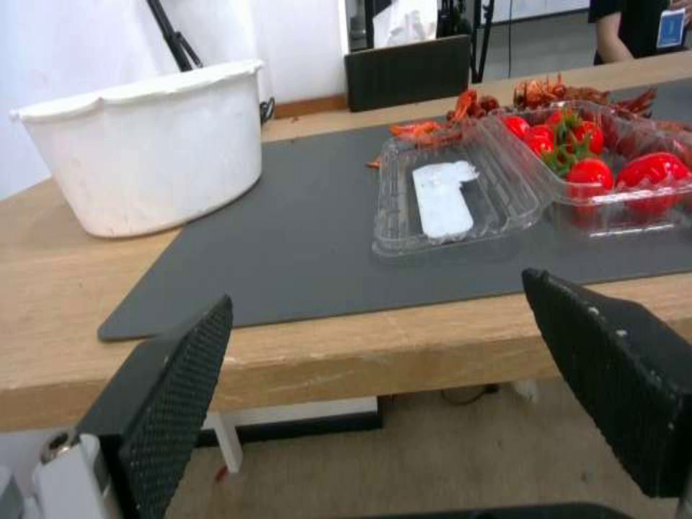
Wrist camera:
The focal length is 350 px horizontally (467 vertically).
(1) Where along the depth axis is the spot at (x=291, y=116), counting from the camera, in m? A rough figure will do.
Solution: Roughly 0.71 m from the viewpoint.
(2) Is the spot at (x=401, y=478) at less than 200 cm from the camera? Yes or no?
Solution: yes
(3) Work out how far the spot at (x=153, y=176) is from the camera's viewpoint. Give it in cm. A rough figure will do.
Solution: Roughly 30 cm from the viewpoint.
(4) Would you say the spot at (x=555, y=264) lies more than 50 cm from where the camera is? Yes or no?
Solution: no
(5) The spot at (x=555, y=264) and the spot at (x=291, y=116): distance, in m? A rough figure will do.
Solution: Around 0.60 m, point to point.
